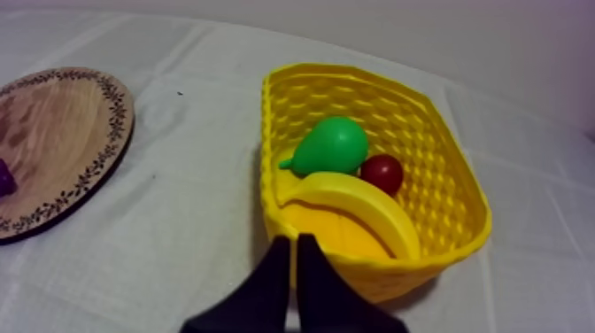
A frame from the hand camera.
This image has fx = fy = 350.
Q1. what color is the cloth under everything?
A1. It's a pale whitish grey.

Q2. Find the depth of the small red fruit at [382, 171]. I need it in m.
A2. 0.341 meters.

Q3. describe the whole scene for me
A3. A yellow basket holding a few toy-like fruits sits on a pale cloth-covered surface, with dark gripper fingers at the bottom edge. To the left is part of a round wooden board with a decorative border and something purple on it.

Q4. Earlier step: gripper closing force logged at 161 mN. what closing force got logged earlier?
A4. 161 mN

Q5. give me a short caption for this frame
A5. A gripper reaches toward a container of play fruit beside a round patterned board.

